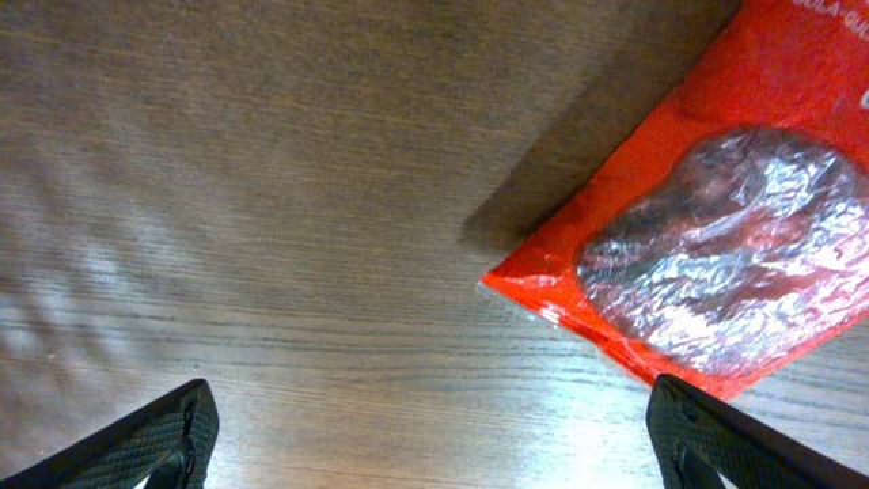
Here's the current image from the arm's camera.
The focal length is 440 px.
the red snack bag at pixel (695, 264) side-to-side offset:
right: 3.4 inches
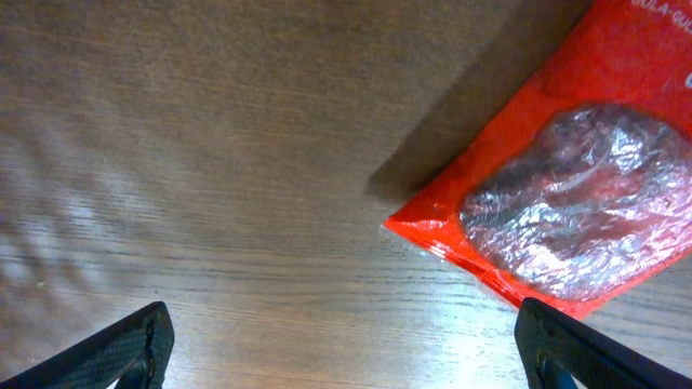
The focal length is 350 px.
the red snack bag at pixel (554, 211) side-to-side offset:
right: 3.3 inches
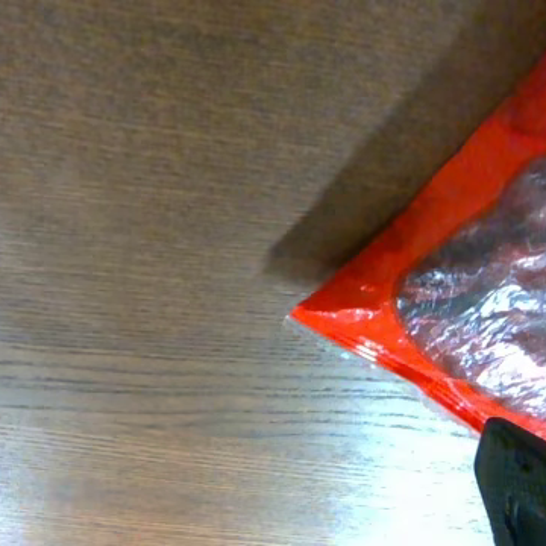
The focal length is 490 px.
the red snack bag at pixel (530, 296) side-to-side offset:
right: 3.3 inches
